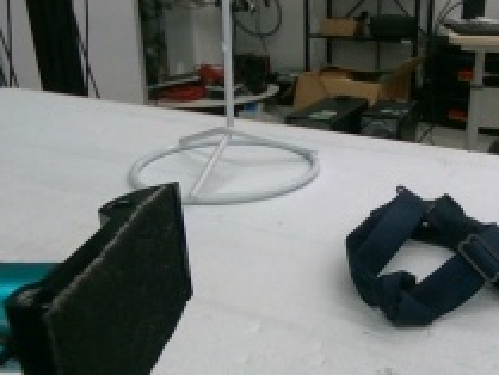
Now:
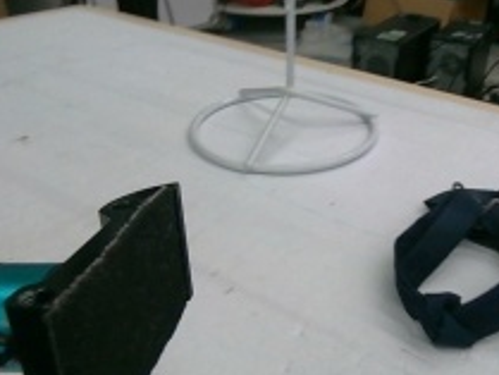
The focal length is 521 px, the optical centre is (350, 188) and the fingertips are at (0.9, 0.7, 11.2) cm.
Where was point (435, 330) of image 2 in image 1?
[394, 306]
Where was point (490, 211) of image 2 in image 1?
[434, 209]
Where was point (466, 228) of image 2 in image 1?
[413, 223]
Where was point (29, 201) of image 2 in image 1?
out of view
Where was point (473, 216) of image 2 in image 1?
[419, 212]
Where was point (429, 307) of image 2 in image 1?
[385, 286]
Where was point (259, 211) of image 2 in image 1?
[205, 234]
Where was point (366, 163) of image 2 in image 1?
[310, 190]
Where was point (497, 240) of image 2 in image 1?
[443, 235]
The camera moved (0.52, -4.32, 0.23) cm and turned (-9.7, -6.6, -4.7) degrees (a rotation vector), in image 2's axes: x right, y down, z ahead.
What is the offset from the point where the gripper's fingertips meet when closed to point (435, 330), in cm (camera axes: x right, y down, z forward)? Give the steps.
Match in image 1: (394, 306)
Lens distortion: small
With the camera's turn undone = (394, 306) rotated by (9.7, 6.6, 4.7) degrees = (447, 223)
Parallax in y = 223 - 330 = -107 px
Pixels from centre = 223 - 188 = 35 px
Depth = (focal length * move down - pixels from centre * move ahead) / parallax = (521 * (-4.32) - 35 * 0.23) / (-107) = (-2250.72 - 8.05) / (-107) = -2258.77 / (-107) = 21.1 cm
Right of the camera = (x - centre x) * depth / focal length = (435 - 350) * 21.1 / 521 = 3.4 cm
Down from the camera = (y - centre y) * depth / focal length = (330 - 188) * 21.1 / 521 = 5.8 cm
Offset = (right, down, depth) - fingertips = (3.4, 5.8, 21.1) - (0.9, 0.7, 11.2) = (2.5, 5.1, 9.9) cm
Between the fingers? no
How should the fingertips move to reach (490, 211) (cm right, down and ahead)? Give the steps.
Match in image 1: (434, 209)
Lens distortion: small
With the camera's turn undone = (434, 209) rotated by (9.7, 6.6, 4.7) degrees = (499, 129)
Parallax in y = 129 - 211 = -82 px
Pixels from centre = 129 - 188 = -59 px
Depth = (focal length * move down - pixels from centre * move ahead) / parallax = (521 * (-4.32) - (-59) * 0.23) / (-82) = (-2250.72 - (-13.57)) / (-82) = -2237.15 / (-82) = 27.3 cm
Right of the camera = (x - centre x) * depth / focal length = (490 - 350) * 27.3 / 521 = 7.3 cm
Down from the camera = (y - centre y) * depth / focal length = (211 - 188) * 27.3 / 521 = 1.2 cm
Offset = (right, down, depth) - fingertips = (7.3, 1.2, 27.3) - (0.9, 0.7, 11.2) = (6.4, 0.5, 16.1) cm
Between the fingers? no
